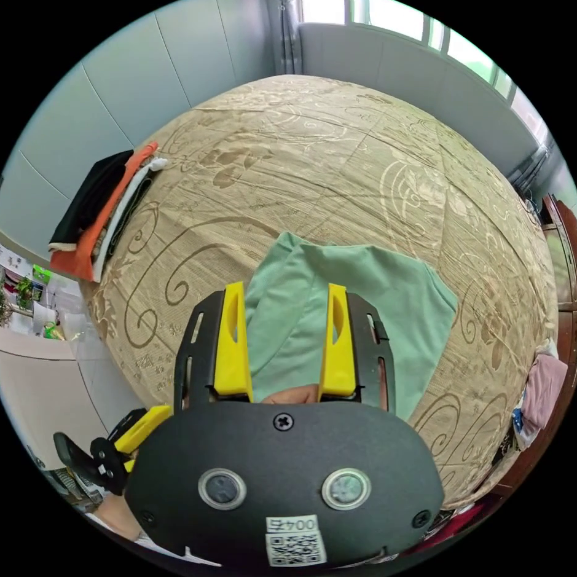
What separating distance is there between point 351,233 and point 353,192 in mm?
103

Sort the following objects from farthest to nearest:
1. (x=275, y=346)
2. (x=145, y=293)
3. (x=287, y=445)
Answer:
(x=145, y=293) > (x=275, y=346) > (x=287, y=445)

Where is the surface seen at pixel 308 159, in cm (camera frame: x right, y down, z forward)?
(4.6, -30.3, 33.7)

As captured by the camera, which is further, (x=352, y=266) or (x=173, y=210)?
(x=173, y=210)

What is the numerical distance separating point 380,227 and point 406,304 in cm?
14.9

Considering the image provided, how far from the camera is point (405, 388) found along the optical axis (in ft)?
0.685

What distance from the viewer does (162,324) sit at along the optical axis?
252 mm

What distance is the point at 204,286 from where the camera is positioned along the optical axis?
0.887 ft

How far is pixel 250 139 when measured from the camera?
372mm

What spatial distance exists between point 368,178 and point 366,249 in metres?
0.197

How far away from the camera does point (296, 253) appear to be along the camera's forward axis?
10.50 inches

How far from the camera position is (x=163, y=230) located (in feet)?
1.012

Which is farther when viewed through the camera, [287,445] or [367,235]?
[367,235]

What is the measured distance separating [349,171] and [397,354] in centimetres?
38.0

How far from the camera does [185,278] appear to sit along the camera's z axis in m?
0.276

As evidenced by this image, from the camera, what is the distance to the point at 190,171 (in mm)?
354

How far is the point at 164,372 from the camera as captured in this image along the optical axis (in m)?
0.227

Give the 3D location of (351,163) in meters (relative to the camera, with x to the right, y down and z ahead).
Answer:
(0.150, -0.297, 0.330)

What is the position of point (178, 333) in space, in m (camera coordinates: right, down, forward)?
(-0.186, 0.076, 0.248)

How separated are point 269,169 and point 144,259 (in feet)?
1.109

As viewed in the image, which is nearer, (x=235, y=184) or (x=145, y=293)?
(x=145, y=293)

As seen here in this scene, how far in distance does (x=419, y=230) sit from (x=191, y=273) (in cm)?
45.5

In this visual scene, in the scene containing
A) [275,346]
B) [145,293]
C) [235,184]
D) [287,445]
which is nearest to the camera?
[287,445]
